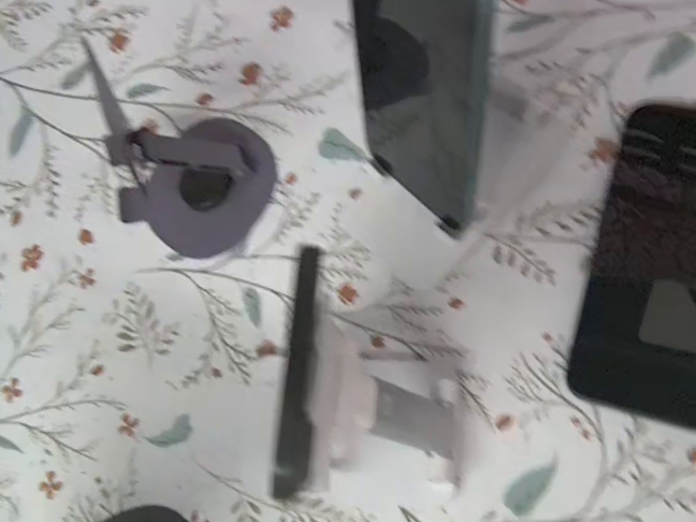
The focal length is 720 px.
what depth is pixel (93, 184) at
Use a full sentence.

Seen from the camera, pixel (93, 184) lies at a depth of 18.0 inches.

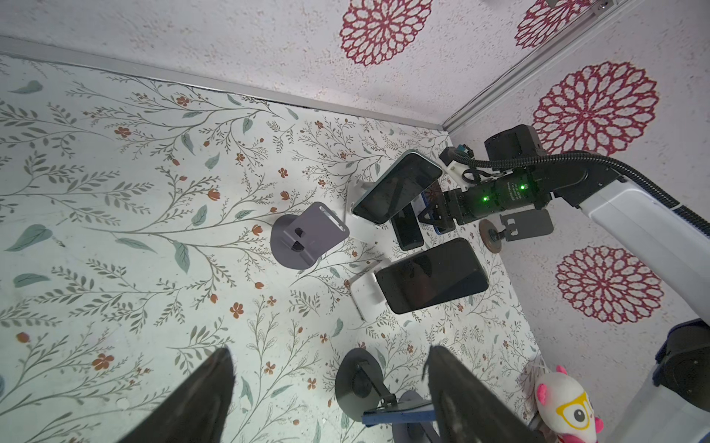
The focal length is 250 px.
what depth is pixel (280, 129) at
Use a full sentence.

Seen from the camera, pixel (280, 129) lies at a depth of 17.6 inches.

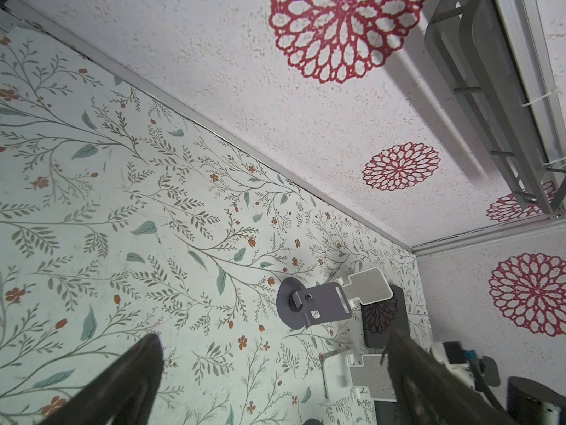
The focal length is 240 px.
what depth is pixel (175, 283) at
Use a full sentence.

Seen from the camera, pixel (175, 283) lies at a depth of 12.7 inches.

